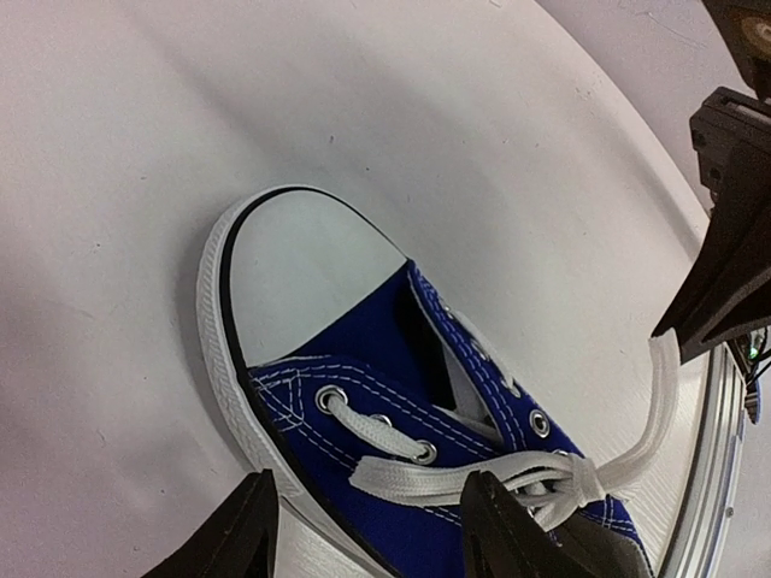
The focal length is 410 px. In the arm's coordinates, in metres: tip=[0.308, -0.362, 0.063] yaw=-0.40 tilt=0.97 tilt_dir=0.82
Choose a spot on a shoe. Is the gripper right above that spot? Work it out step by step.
Shoe: pixel (357, 385)
Spot straight below the gripper: (339, 483)
Offset right in the picture ≈ 0.002 m
Offset up in the picture ≈ 0.029 m
Picture right, in the arm's axes = (cos(yaw), sin(yaw)) = (cos(-0.40), sin(-0.40)) = (0.921, -0.389)
Picture up, in the arm's axes = (-sin(yaw), cos(yaw)) = (0.389, 0.921)
Move = offset right × picture right + offset up × picture up = 0.002 × (0.921, -0.389) + 0.029 × (0.389, 0.921) = (0.013, 0.026) m
New position = tip + move = (0.308, -0.362) + (0.013, 0.026) = (0.321, -0.336) m
Distance to move = √(0.013² + 0.026²) = 0.029 m
Lined up (within 0.02 m)? 0.029 ≥ 0.02, so no
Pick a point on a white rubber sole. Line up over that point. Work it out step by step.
White rubber sole: pixel (253, 438)
Spot straight below the gripper: (339, 483)
Offset right in the picture ≈ -0.026 m
Offset up in the picture ≈ 0.012 m
Picture right, in the arm's axes = (cos(yaw), sin(yaw)) = (cos(-0.40), sin(-0.40)) = (0.921, -0.389)
Picture up, in the arm's axes = (-sin(yaw), cos(yaw)) = (0.389, 0.921)
Move = offset right × picture right + offset up × picture up = -0.026 × (0.921, -0.389) + 0.012 × (0.389, 0.921) = (-0.019, 0.021) m
New position = tip + move = (0.308, -0.362) + (-0.019, 0.021) = (0.289, -0.341) m
Distance to move = √((-0.019)² + 0.021²) = 0.028 m
Lined up to begin with (within 0.02 m)? 0.028 ≥ 0.02, so no
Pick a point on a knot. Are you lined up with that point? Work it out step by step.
Knot: pixel (587, 487)
Spot straight below the gripper: (339, 483)
Offset right in the picture ≈ 0.065 m
Offset up in the picture ≈ -0.006 m
Picture right, in the arm's axes = (cos(yaw), sin(yaw)) = (cos(-0.40), sin(-0.40)) = (0.921, -0.389)
Picture up, in the arm's axes = (-sin(yaw), cos(yaw)) = (0.389, 0.921)
Move = offset right × picture right + offset up × picture up = 0.065 × (0.921, -0.389) + (-0.006) × (0.389, 0.921) = (0.058, -0.031) m
New position = tip + move = (0.308, -0.362) + (0.058, -0.031) = (0.366, -0.393) m
Distance to move = √(0.058² + (-0.031)²) = 0.066 m
Lined up (within 0.02 m)? 0.066 ≥ 0.02, so no
